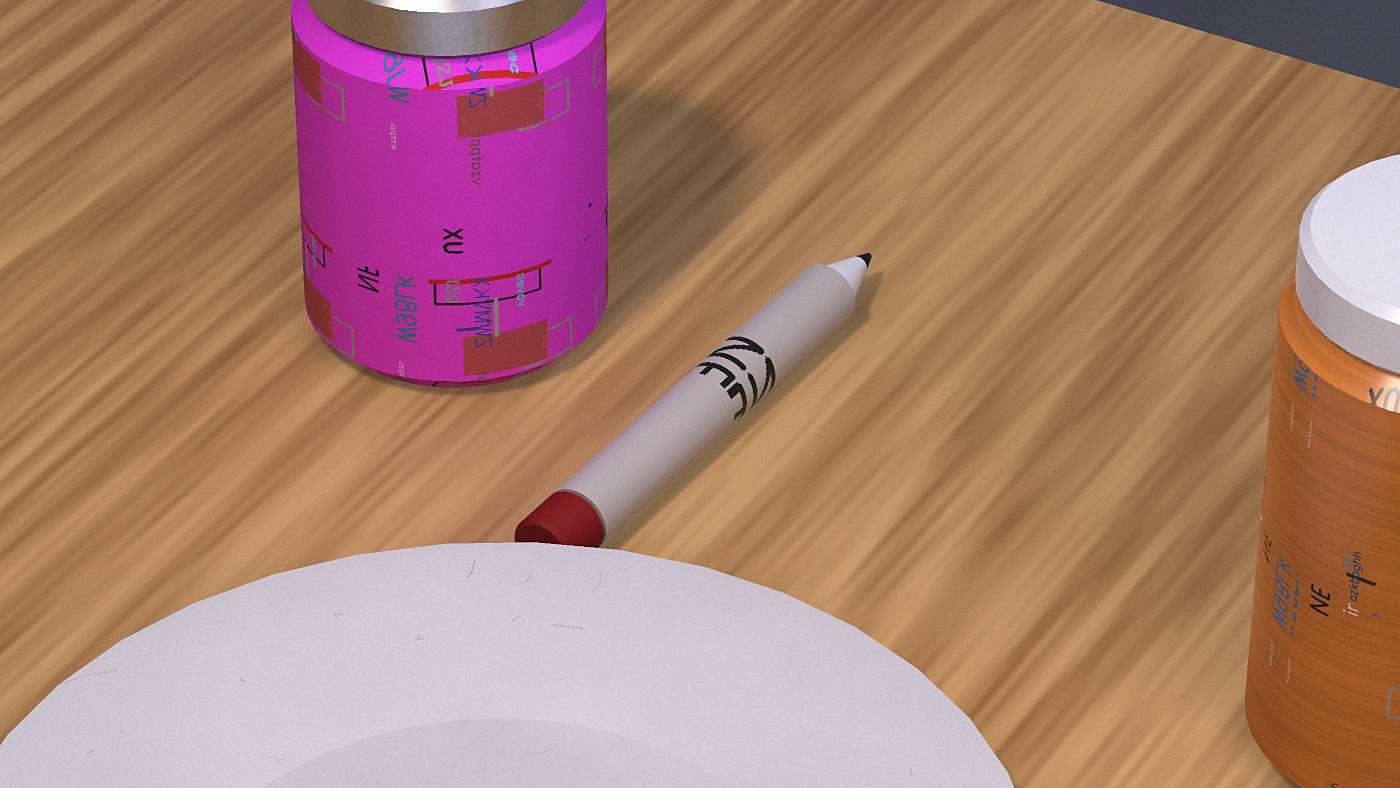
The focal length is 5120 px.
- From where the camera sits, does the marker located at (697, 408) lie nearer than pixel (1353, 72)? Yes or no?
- Yes
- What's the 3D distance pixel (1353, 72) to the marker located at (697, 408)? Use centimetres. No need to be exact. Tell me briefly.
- 176 centimeters or so.
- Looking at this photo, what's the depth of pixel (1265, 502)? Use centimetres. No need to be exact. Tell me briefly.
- Depth: 103 centimeters.
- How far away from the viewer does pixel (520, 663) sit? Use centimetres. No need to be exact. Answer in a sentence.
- The camera is 107 centimeters from pixel (520, 663).
